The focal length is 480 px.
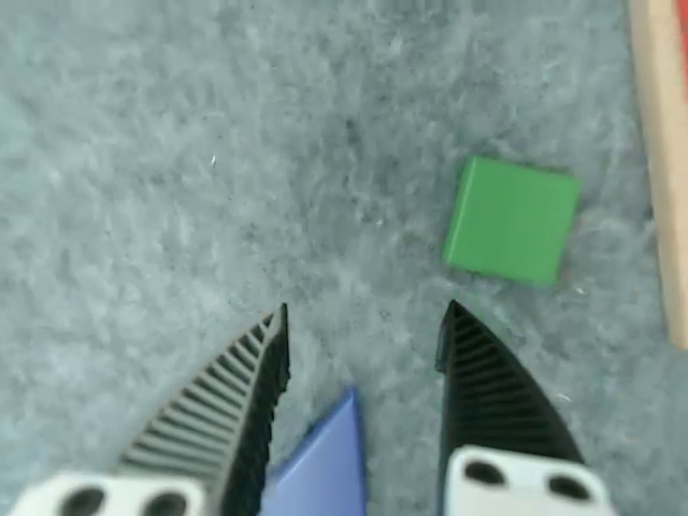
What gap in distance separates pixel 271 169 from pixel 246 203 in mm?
14

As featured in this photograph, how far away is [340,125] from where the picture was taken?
0.157 metres

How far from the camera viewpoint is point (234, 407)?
89 millimetres

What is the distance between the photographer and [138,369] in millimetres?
166

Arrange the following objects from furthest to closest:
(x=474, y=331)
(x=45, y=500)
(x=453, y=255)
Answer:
(x=453, y=255) → (x=474, y=331) → (x=45, y=500)

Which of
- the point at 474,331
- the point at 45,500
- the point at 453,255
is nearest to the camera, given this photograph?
the point at 45,500

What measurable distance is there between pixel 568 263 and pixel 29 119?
0.182 meters

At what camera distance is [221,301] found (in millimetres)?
163

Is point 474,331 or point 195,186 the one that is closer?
point 474,331

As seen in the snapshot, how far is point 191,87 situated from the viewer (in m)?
0.156

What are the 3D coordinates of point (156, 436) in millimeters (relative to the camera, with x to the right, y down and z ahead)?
(-32, 30, 83)

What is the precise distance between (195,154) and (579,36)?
0.129 metres

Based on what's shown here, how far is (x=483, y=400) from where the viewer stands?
91 mm

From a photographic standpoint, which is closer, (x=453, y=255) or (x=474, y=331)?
(x=474, y=331)

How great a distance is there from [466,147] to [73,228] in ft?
0.431

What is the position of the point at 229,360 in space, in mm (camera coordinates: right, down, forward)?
(-24, 21, 102)

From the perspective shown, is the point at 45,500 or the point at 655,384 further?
the point at 655,384

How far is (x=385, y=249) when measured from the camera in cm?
16.1

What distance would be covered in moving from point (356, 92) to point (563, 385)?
121mm

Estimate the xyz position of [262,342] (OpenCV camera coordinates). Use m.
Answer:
(-0.018, 0.018, 0.107)

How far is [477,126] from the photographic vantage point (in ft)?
0.515

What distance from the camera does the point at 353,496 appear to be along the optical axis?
17.0 cm
